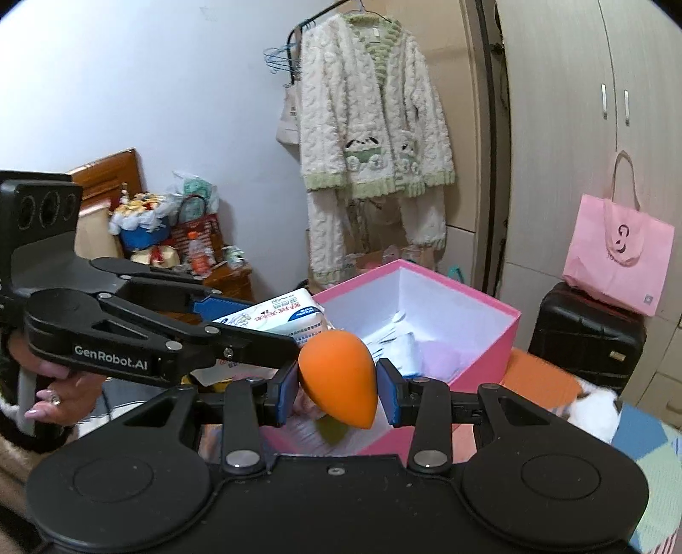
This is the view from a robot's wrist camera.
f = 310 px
Say the depth of pixel 421,360. A rough figure will do.
Answer: around 0.37 m
Say the depth of pixel 585,410. A rough figure will do.
Answer: around 0.23 m
Say the depth of pixel 267,248. A rough figure will do.
Answer: around 1.55 m
Say the depth of pixel 489,152. A rough figure will do.
Answer: around 1.01 m
